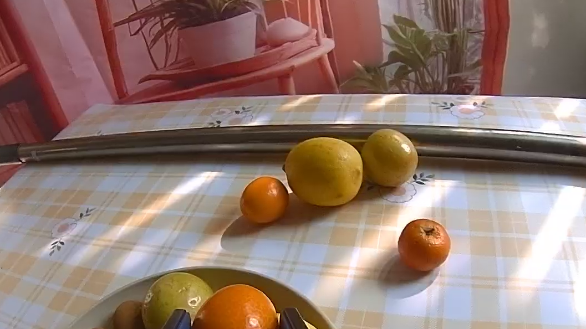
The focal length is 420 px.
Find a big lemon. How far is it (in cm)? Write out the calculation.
Pixel: (323, 168)
Edges: (285, 171), (362, 171)
Size in pixels = 362 - 285 = 77 px
Physical size ~ 6.1 cm
Distance = focal length * physical size / size in pixels = 420 * 6.1 / 77 = 33.3 cm
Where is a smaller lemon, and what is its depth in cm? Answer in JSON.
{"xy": [387, 153], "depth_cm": 30.8}
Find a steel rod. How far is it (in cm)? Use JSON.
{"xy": [437, 140], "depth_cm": 32.9}
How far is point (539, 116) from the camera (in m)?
0.357
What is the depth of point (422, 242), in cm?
24.8
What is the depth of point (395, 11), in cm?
73.1
